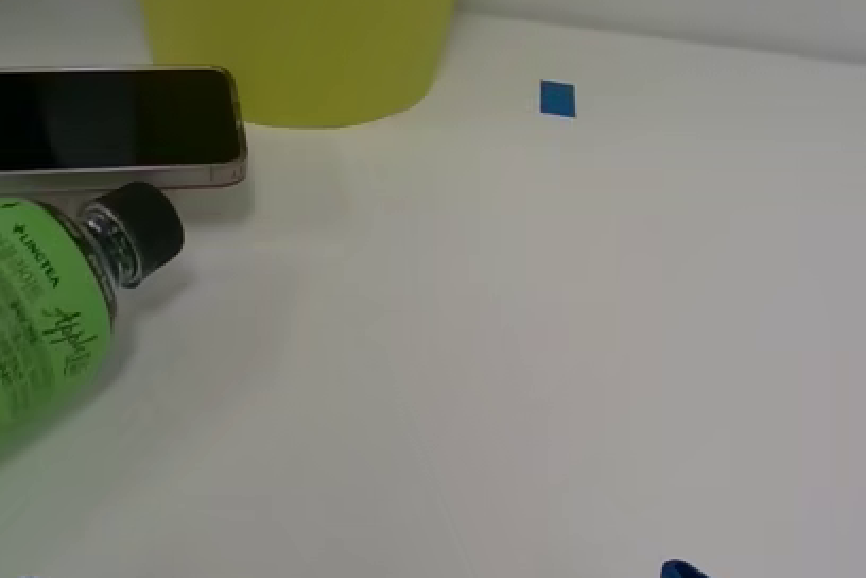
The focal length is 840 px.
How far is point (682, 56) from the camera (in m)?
0.507
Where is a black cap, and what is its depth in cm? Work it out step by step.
Location: (153, 226)
Endpoints: (126, 186), (164, 264)
Apparent size = sqrt((164 - 126)**2 + (264 - 186)**2) = 87 px
True size ~ 2.9 cm
Distance = focal length * true size / apparent size = 840 * 2.9 / 87 = 28.0 cm
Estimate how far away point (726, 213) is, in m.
0.386
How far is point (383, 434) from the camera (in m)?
0.275
